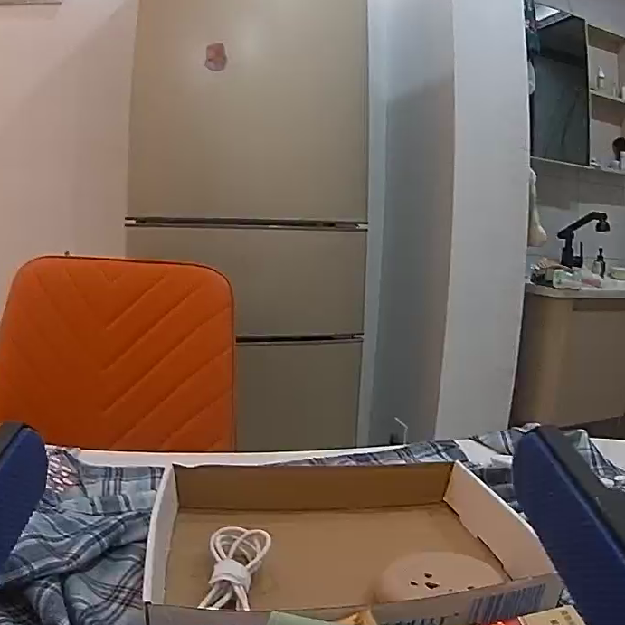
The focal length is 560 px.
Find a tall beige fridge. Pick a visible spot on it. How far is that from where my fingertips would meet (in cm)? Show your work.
Where the fingertips would meet: pixel (274, 410), depth: about 13.1 cm
Tall beige fridge: pixel (250, 76), depth: about 114.7 cm
Forward = object depth - fingertip depth = 114.7 - 13.1 = 101.6 cm
Right of the fingertips: about -5.4 cm
Down from the fingertips: about -44.1 cm
Straight-line distance = sqrt(forward^2 + right^2 + down^2) = sqrt(101.6^2 + (-5.4)^2 + (-44.1)^2) = 110.9 cm
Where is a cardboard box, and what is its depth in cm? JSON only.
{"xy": [340, 525], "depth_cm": 39.9}
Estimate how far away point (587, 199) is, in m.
1.918
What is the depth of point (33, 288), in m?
0.751
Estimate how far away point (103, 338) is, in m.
0.729
